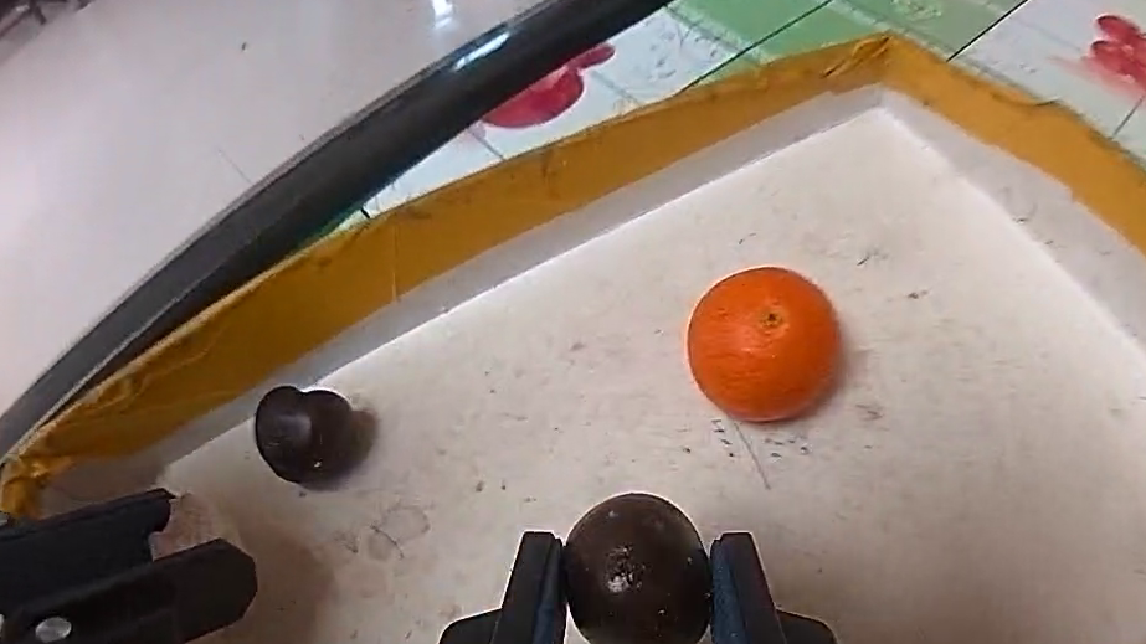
* **the orange fruit at column 760, row 328_width:** 0.03 m
* **the dark round fruit at column 636, row 562 distance to camera:** 0.11 m
